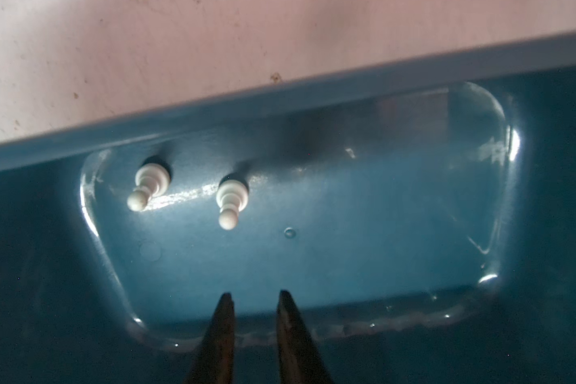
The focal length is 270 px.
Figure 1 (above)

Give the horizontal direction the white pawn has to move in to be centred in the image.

right

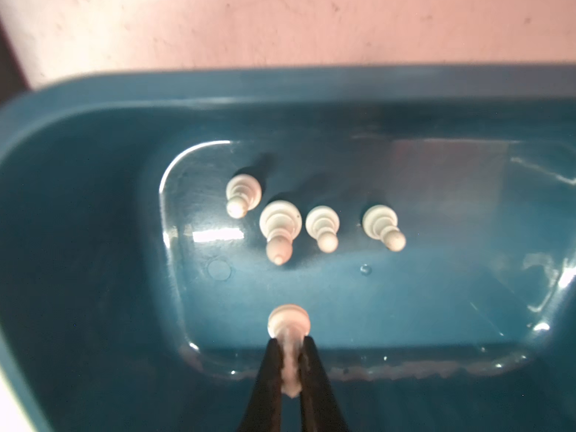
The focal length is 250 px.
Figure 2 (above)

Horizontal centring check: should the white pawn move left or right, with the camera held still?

left

